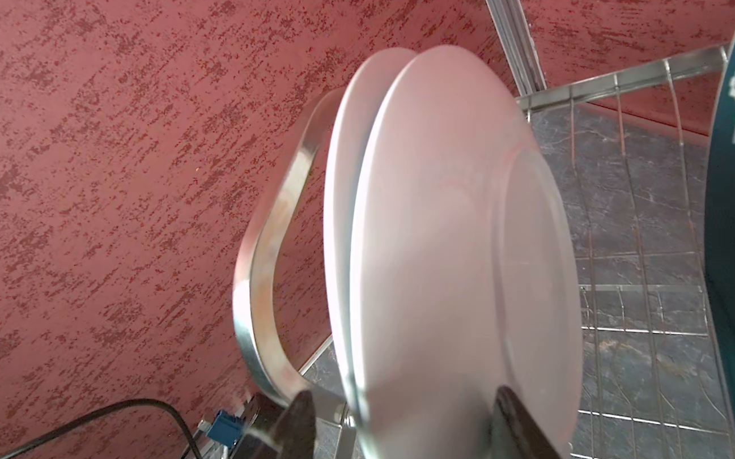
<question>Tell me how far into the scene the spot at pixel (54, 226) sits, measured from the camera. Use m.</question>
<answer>roughly 0.448 m</answer>
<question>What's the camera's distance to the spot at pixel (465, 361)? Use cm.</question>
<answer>roughly 10.1 cm</answer>
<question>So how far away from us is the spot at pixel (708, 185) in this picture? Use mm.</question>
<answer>roughly 171 mm</answer>
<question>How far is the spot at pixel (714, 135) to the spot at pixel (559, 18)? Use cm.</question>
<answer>roughly 45.7 cm</answer>
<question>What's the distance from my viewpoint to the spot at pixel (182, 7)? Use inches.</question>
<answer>roughly 15.9 in</answer>
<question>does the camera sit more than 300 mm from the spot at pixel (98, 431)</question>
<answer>yes</answer>
